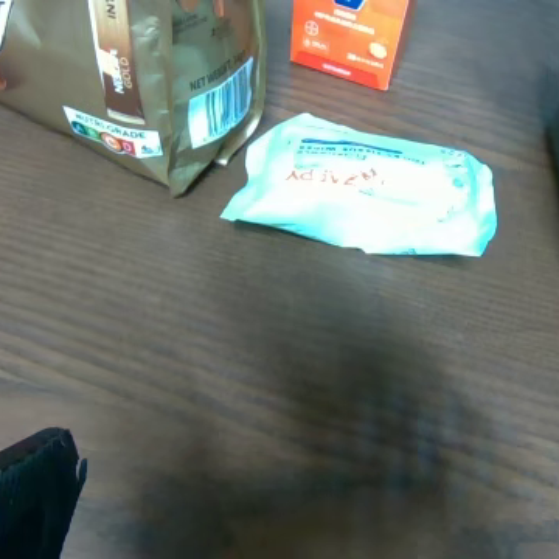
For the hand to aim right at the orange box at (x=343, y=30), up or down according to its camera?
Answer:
up
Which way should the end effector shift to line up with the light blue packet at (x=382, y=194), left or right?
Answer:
right
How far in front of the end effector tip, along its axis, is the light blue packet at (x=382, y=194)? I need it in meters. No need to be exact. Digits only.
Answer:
0.16
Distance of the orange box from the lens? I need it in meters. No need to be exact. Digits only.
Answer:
0.30
